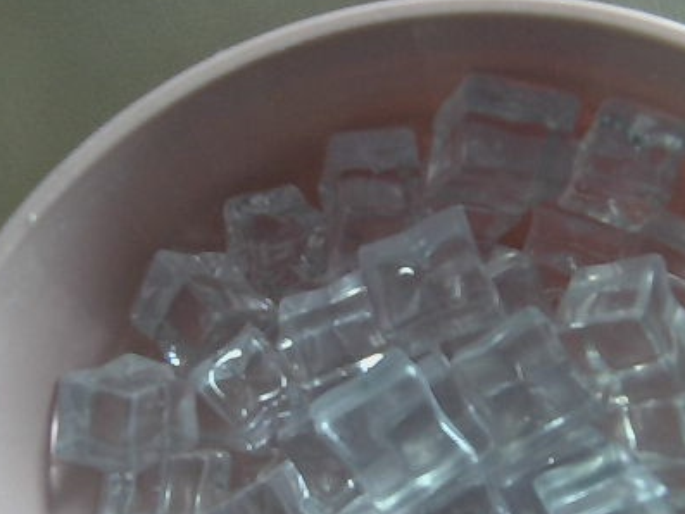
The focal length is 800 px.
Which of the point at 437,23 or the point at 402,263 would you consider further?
the point at 402,263

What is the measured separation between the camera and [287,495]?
178 millimetres

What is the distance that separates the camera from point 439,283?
0.171 m

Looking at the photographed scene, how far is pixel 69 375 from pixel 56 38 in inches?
4.22

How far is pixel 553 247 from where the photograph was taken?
0.581 ft

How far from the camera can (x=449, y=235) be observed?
171 mm

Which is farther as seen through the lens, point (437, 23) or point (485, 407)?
point (485, 407)

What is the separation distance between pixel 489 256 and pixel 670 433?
5.4cm

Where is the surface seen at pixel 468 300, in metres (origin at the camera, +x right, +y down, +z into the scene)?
(0.027, 0.009, 0.170)

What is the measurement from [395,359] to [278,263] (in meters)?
0.037

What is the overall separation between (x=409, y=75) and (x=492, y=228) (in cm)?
4.1

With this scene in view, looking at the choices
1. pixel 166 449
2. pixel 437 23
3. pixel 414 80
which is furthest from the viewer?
pixel 166 449

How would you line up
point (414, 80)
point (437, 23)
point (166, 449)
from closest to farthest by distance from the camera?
point (437, 23)
point (414, 80)
point (166, 449)

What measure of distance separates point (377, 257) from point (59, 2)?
0.412ft

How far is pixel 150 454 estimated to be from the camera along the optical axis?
17.7 cm

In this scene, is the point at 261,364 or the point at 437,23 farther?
the point at 261,364

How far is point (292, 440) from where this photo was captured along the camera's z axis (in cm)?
17.7

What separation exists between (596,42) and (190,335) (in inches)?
4.07

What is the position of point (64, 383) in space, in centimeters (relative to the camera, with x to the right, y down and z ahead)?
(-5.9, 2.7, 16.8)

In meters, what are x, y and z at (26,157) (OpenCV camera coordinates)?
(-0.090, -0.028, 0.229)

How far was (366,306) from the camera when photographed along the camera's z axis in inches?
6.89

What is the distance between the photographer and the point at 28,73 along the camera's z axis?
9.00 inches

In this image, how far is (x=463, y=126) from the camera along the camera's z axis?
6.49 inches
